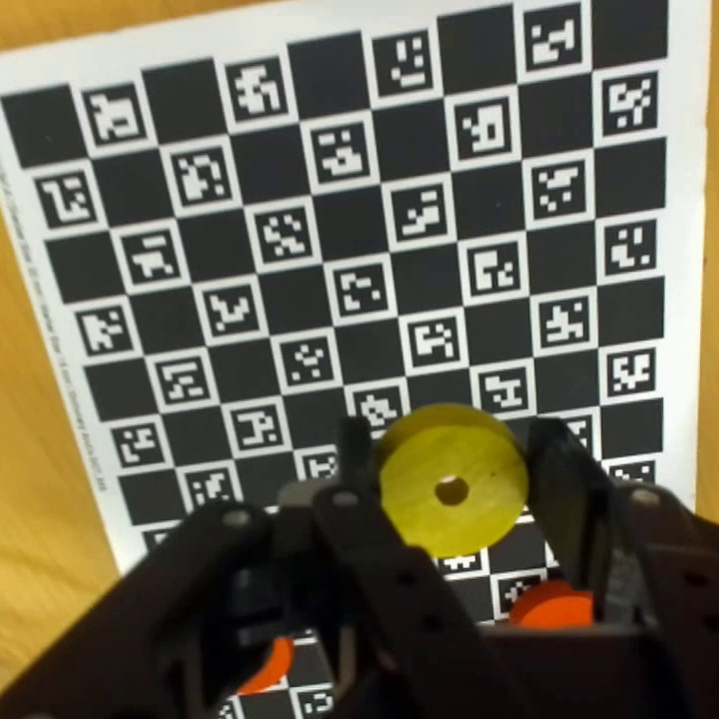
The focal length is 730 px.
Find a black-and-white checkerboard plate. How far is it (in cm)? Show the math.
Pixel: (350, 198)
Endpoints: (33, 304), (701, 229)
Span in the image = √((701 − 33)² + (304 − 229)²) = 672 px
Actual span ≈ 20.0 cm
Distance = focal length × actual span / span in the image = 730 × 20.0 / 672 = 21.7 cm
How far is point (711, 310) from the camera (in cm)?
24.6
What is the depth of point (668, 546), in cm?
10.7
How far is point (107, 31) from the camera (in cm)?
20.3
